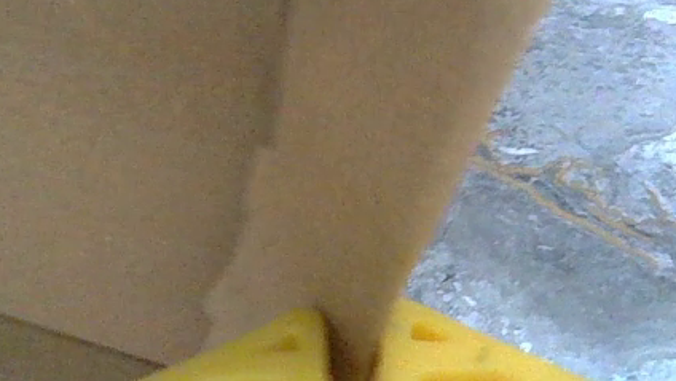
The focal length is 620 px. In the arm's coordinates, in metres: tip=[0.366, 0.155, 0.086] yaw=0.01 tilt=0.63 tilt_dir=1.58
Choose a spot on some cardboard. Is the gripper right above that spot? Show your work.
Cardboard: at (179, 31)
Where the gripper would land: (350, 292)
Gap right in the picture ≈ -0.029 m
Gap up in the picture ≈ 0.049 m
Picture right, in the arm's axes = (cos(yaw), sin(yaw)) = (cos(0.01), sin(0.01)) = (1.000, 0.010)
Picture up, in the arm's axes = (-sin(yaw), cos(yaw)) = (-0.010, 1.000)
Move = gap right × picture right + gap up × picture up = -0.029 × (1.000, 0.010) + 0.049 × (-0.010, 1.000) = (-0.029, 0.049) m
Goal = tip + move = (0.366, 0.155) + (-0.029, 0.049) = (0.337, 0.204) m
Distance to move = √((-0.029)² + 0.049²) = 0.057 m
Lined up (within 0.02 m)? 0.057 ≥ 0.02, so no
